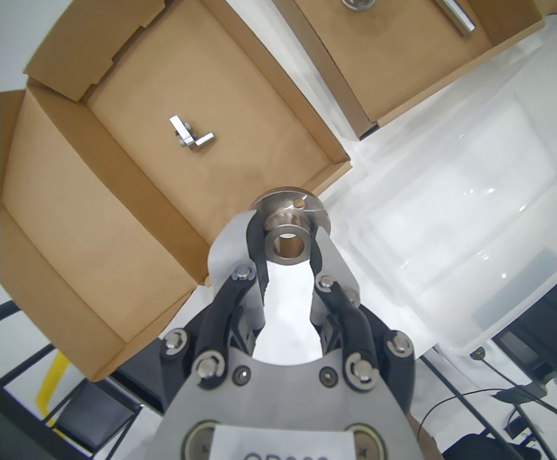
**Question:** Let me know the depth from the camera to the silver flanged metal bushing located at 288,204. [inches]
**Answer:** The depth is 5.6 inches.

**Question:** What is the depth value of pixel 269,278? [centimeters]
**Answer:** It's roughly 30.2 centimeters from the lens.

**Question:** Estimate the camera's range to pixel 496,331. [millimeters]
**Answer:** 293 millimeters or so.

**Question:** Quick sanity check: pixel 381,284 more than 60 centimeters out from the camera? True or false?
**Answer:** false

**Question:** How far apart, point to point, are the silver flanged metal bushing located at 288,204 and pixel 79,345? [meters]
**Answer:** Just about 0.365 meters.

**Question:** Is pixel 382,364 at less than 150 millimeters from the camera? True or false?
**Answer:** true

